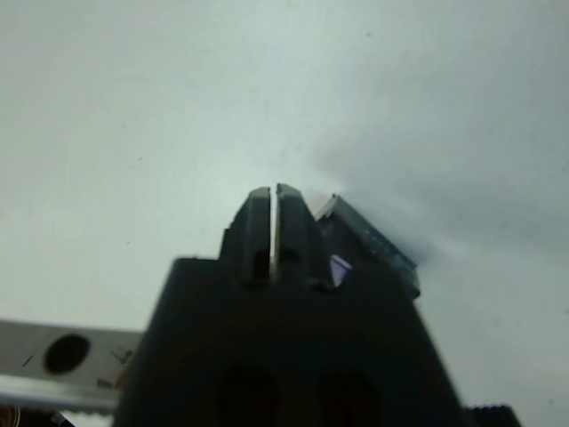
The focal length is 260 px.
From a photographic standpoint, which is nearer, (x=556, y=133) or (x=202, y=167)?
(x=556, y=133)

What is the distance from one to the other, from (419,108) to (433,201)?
0.142 ft

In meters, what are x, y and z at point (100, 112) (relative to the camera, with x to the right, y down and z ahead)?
(-0.125, -0.075, 0.193)

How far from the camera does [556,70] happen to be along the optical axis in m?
0.10

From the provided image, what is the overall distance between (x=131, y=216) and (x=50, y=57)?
0.13 m

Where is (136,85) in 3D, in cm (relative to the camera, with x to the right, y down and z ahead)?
(-8.8, -8.5, 17.3)

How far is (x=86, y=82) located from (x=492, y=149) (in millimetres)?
250

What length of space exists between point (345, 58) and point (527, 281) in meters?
0.13

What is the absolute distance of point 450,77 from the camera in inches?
4.38

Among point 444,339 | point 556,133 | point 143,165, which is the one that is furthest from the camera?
point 143,165

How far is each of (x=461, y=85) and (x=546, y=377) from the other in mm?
149

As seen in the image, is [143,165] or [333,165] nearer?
[333,165]

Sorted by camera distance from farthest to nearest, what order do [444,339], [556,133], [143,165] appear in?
[143,165]
[444,339]
[556,133]

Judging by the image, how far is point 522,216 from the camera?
0.11 meters

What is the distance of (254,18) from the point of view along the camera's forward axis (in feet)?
0.44

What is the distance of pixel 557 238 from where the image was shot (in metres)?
0.11

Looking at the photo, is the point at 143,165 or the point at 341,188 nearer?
the point at 341,188

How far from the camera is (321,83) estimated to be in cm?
13.2

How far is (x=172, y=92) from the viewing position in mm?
164

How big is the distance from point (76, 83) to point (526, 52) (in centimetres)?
26.4

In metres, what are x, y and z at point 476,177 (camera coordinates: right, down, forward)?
(0.092, -0.016, 0.116)

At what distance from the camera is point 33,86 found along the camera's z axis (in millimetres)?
212

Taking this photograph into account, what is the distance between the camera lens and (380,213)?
136mm
